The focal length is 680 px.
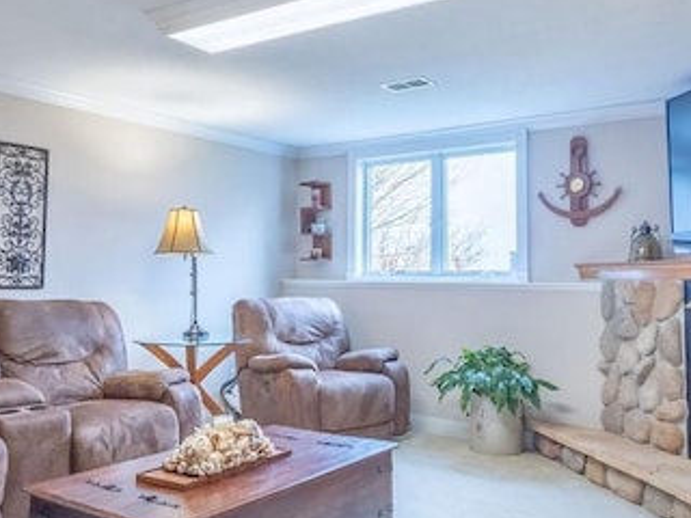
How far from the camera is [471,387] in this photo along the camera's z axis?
424cm

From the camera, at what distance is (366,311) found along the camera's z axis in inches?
209

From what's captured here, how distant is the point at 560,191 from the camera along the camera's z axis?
15.1ft

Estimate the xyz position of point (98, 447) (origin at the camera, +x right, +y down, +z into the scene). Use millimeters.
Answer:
(-1112, 849, 3020)

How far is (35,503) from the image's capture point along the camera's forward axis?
208cm

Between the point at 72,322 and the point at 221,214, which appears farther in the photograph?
the point at 221,214

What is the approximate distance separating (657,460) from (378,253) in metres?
2.65

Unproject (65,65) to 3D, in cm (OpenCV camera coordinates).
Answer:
(-147, -101, 357)

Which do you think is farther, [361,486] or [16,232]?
[16,232]

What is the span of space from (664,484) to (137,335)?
10.4 feet

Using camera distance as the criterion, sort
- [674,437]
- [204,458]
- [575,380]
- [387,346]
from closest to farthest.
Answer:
[204,458], [674,437], [575,380], [387,346]

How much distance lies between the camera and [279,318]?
15.2 feet

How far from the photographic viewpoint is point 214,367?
4726 mm

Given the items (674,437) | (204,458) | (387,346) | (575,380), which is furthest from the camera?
(387,346)

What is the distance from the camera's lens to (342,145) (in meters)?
5.56

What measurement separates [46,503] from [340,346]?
3.12 meters

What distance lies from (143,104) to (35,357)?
1.77m

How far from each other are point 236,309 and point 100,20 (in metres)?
2.09

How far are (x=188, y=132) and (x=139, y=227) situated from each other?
32.2 inches

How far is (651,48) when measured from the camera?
11.1 ft

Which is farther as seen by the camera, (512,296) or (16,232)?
(512,296)

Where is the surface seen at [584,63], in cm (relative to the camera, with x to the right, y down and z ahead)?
(123, -101, 360)

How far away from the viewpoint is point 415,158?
208 inches
